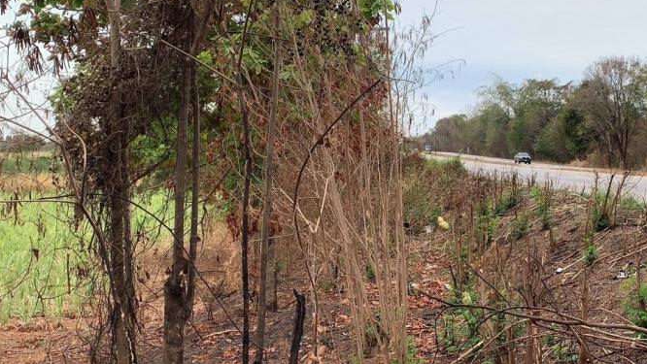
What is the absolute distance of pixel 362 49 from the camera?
169 inches

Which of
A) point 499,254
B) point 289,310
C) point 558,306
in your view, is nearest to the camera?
point 558,306

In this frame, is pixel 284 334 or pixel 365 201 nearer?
pixel 365 201

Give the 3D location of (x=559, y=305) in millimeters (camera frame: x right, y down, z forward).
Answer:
(1553, 814, 4348)

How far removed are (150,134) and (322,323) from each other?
170 inches

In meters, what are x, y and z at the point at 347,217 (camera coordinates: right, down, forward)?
(0.17, 0.24, 4.60)

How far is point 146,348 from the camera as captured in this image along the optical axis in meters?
4.75

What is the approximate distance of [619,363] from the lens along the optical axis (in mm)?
3743

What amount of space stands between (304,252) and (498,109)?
6520 cm

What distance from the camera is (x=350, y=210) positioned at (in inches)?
177

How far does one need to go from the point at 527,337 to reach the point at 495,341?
3.54 feet

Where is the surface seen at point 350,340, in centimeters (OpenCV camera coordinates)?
(24, 136, 583)

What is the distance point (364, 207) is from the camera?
14.8 ft

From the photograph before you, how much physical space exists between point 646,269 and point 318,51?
3.38 m

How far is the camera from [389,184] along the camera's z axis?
455cm

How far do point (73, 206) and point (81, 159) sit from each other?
286 mm

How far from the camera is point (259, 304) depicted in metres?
2.54

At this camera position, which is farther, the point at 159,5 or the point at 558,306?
the point at 558,306

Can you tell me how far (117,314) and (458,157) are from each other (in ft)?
55.0

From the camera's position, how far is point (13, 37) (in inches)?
140

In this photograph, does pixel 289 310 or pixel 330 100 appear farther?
pixel 289 310

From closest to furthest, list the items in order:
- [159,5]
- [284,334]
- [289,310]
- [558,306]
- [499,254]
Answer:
[159,5], [558,306], [499,254], [284,334], [289,310]

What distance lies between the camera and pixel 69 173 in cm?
242
